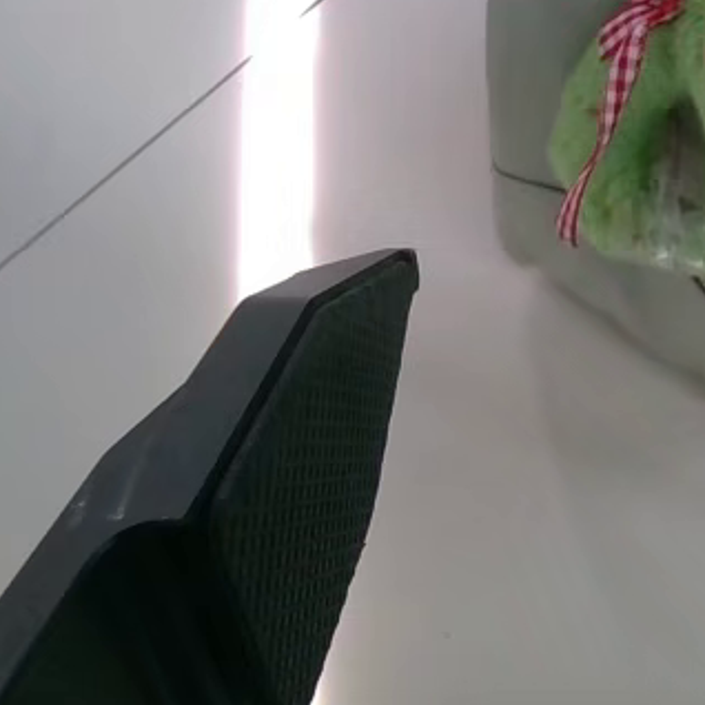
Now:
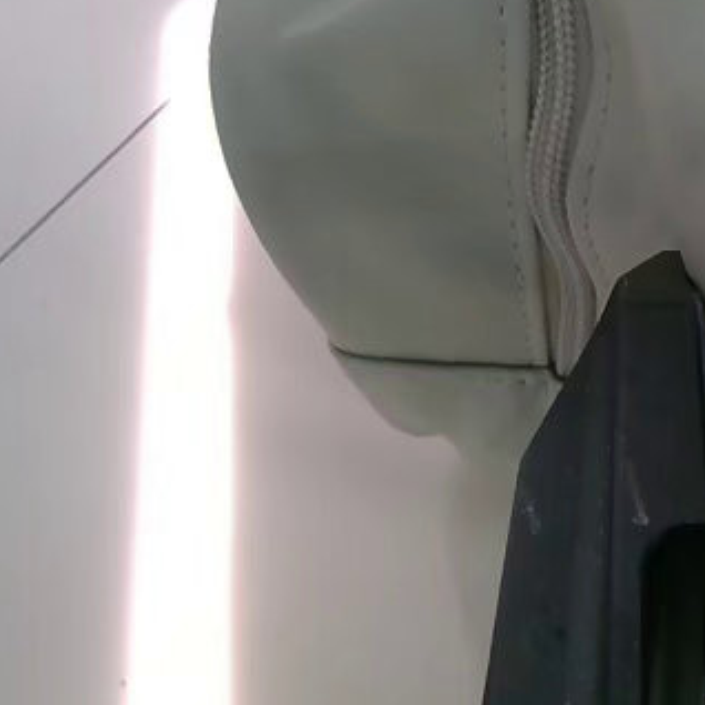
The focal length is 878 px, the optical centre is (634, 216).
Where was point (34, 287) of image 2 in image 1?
[140, 200]
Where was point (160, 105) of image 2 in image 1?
[246, 58]
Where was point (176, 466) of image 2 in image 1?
hidden
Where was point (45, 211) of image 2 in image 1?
[147, 138]
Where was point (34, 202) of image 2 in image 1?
[137, 130]
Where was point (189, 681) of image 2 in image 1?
hidden
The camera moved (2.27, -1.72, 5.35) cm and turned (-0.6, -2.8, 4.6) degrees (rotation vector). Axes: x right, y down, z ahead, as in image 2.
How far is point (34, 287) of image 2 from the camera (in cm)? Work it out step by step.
In image 1: (140, 200)
Lens distortion: too large to triangulate
Depth by eye ≈ 26.5 cm
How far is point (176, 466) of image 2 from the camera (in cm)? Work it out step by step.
In image 1: hidden, so can't triangulate
Depth by eye ≈ 22.8 cm
